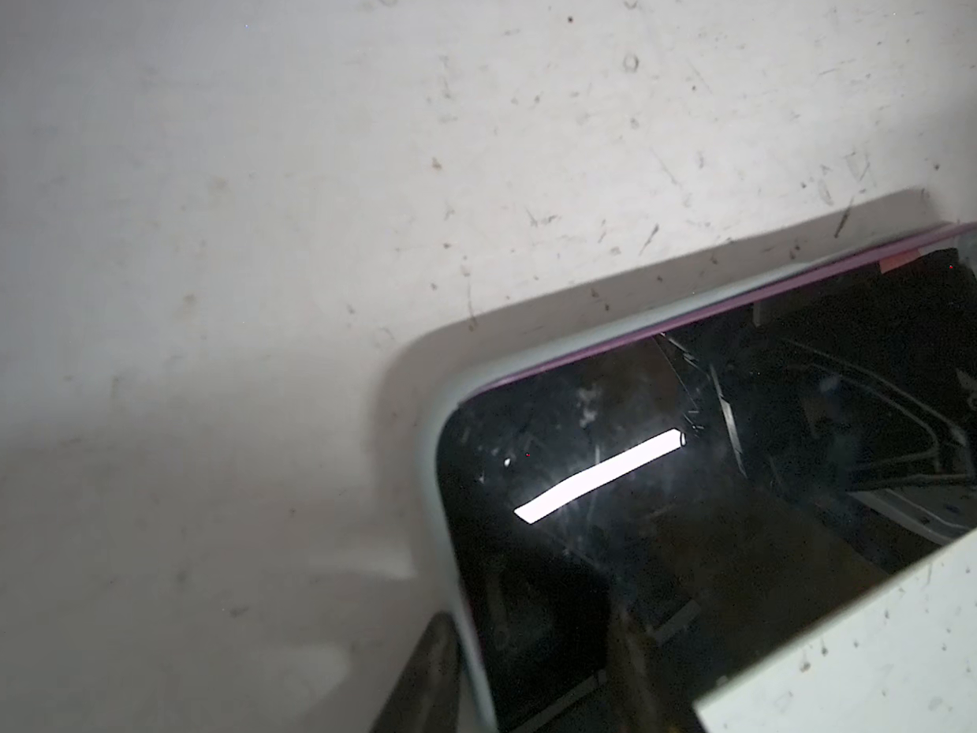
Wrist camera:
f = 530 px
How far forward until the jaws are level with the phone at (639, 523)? 1.1 cm
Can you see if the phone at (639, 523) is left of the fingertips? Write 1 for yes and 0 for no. 0
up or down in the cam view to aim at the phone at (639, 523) Up
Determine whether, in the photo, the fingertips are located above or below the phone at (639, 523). Below
